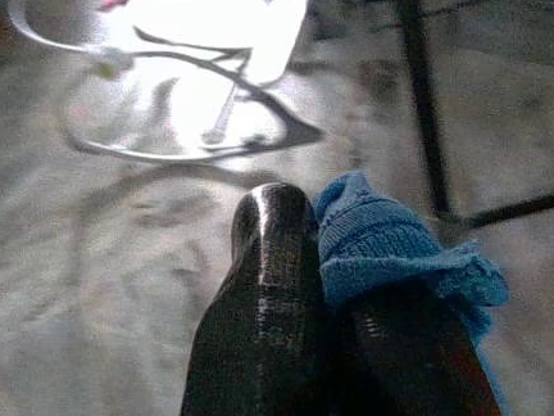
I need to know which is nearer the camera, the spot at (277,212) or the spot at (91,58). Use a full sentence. Between the spot at (277,212) and the spot at (91,58), the one more in the foreground is the spot at (277,212).
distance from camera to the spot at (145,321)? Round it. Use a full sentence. The camera depth at the spot at (145,321) is 35 in.
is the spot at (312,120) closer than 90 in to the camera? Yep
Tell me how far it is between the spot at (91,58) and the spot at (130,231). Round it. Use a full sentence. Measured in 3D, the distance from the spot at (91,58) to the spot at (130,231) is 13 in.
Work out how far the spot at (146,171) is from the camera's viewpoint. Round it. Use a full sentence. From the viewpoint of this photo, the spot at (146,171) is 44 in away.
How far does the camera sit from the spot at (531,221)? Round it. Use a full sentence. The spot at (531,221) is at a depth of 33 in.
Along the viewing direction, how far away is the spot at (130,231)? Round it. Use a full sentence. The spot at (130,231) appears at a camera distance of 40 in.
